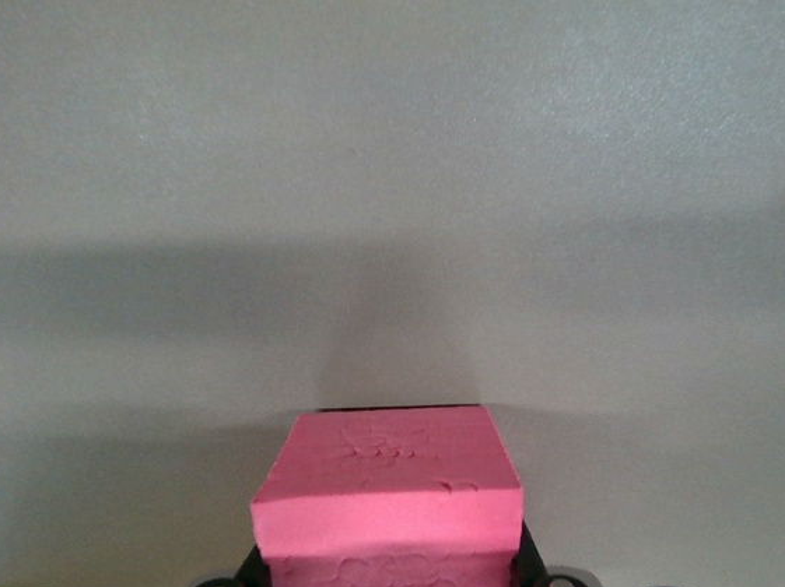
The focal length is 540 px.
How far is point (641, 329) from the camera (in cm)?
17.5
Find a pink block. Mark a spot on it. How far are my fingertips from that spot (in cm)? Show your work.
Where the fingertips would meet: at (398, 534), depth ≈ 16.4 cm
Pink block: at (385, 510), depth ≈ 12.2 cm
Forward = object depth - fingertip depth = 12.2 - 16.4 = -4.2 cm
Right of the fingertips ≈ 0.0 cm
Down from the fingertips ≈ -2.1 cm
Distance = sqrt(forward^2 + right^2 + down^2) = sqrt((-4.2)^2 + 0.0^2 + (-2.1)^2) = 4.7 cm
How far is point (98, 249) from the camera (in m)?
0.169
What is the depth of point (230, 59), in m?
0.154
